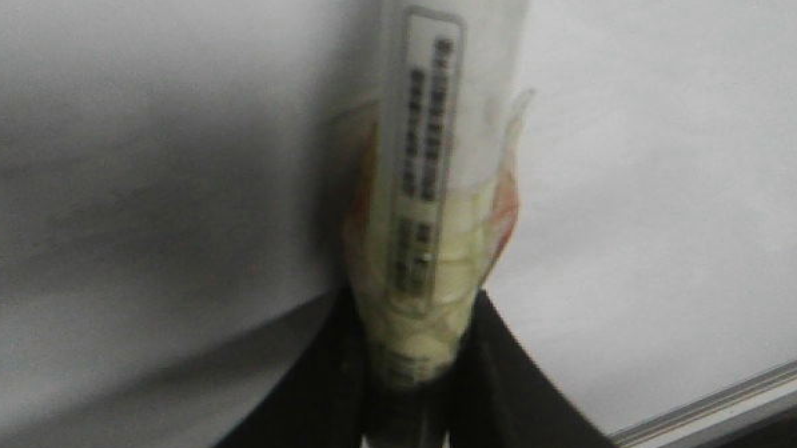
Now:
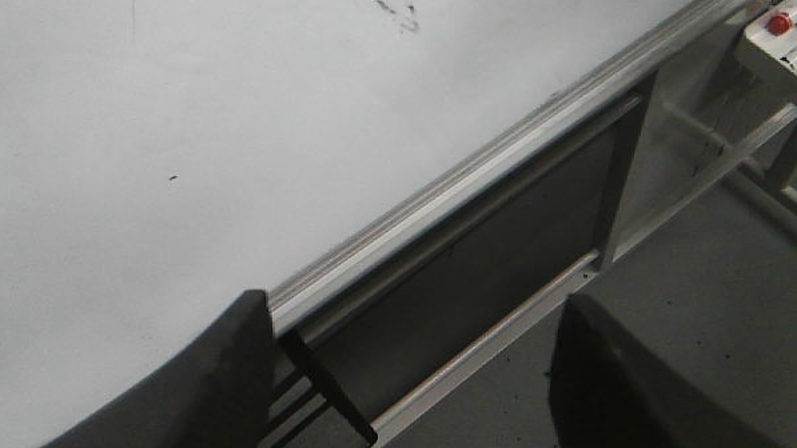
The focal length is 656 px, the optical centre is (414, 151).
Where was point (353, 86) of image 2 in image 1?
[779, 240]
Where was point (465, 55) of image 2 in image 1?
out of view
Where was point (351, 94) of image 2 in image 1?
[770, 251]
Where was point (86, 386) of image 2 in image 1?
out of view
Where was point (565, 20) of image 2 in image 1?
out of view
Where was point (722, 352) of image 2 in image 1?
out of view
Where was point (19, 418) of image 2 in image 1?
out of view
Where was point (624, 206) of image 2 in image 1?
out of view
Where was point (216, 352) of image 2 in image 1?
on the gripper
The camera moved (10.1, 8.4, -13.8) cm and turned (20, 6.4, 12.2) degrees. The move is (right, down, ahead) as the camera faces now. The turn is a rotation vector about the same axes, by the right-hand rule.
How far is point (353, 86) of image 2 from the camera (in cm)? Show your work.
In image 1: (779, 240)
Lens distortion: small
Without the rotation = (779, 240) rotated by (-20, -6.4, -12.2) degrees = (752, 402)
Parallax in x = 752 - 353 = 399 px
Pixels from centre = 752 - 414 = 338 px
Depth = (focal length * move right - pixels from centre * move ahead) / parallax = (656 * 10.1 - 338 * (-13.8)) / 399 = (6625.6 - (-4664.4)) / 399 = 11290 / 399 = 28.3 cm
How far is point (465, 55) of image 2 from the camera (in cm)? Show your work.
In image 1: out of view, so can't triangulate
Estimated depth ≈ 30.4 cm
